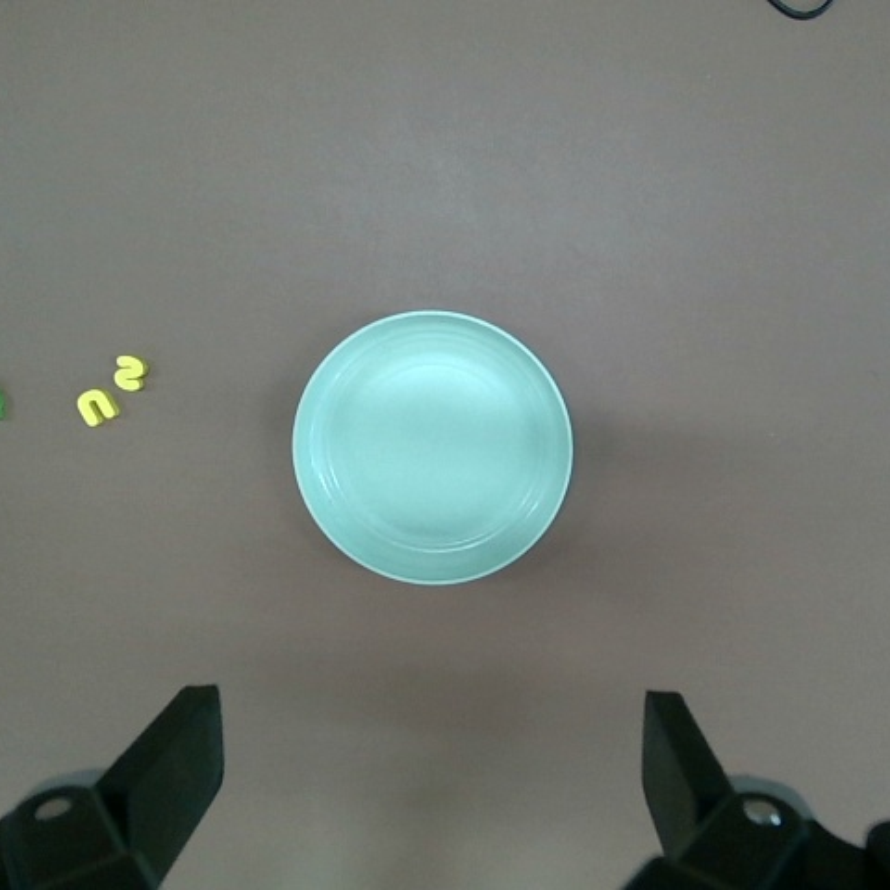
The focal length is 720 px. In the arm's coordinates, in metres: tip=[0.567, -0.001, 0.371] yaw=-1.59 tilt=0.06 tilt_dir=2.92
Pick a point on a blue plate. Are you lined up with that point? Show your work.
Blue plate: pixel (431, 431)
Going straight down, the gripper lands at: (473, 441)
Offset right in the image ≈ -0.031 m
Offset up in the image ≈ 0.007 m
Image right, in the arm's axes = (cos(yaw), sin(yaw)) = (cos(-1.59), sin(-1.59)) = (-0.019, -1.000)
Image up, in the arm's axes = (-sin(yaw), cos(yaw)) = (1.000, -0.019)
Move = offset right × image right + offset up × image up = -0.031 × (-0.019, -1.000) + 0.007 × (1.000, -0.019) = (0.008, 0.031) m
New position = tip + move = (0.567, -0.001) + (0.008, 0.031) = (0.575, 0.030) m
Distance to move = √(0.008² + 0.031²) = 0.032 m
Lined up (within 0.02 m)? 0.032 ≥ 0.02, so no
